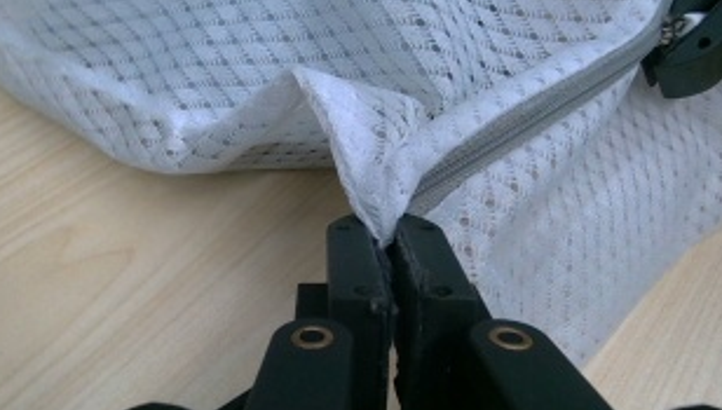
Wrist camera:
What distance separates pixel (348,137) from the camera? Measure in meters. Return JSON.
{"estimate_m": 0.113}

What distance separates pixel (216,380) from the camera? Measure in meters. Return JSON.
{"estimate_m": 0.142}

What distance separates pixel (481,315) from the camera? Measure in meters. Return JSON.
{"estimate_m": 0.077}

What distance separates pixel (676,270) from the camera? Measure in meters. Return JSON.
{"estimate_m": 0.174}

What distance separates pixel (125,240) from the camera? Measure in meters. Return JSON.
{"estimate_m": 0.165}

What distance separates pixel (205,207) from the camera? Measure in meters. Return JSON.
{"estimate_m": 0.174}

